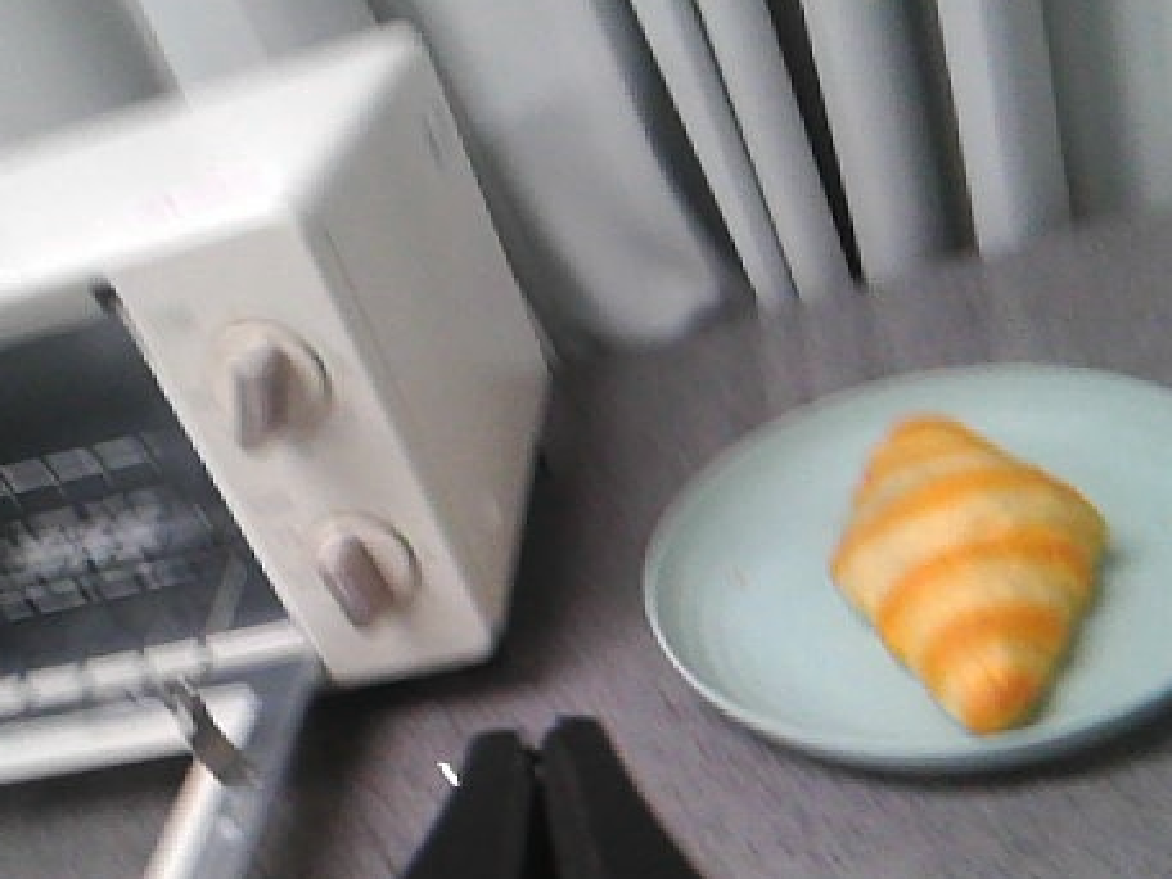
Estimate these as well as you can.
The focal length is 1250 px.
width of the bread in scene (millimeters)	78
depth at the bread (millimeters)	379
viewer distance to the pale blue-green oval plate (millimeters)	448
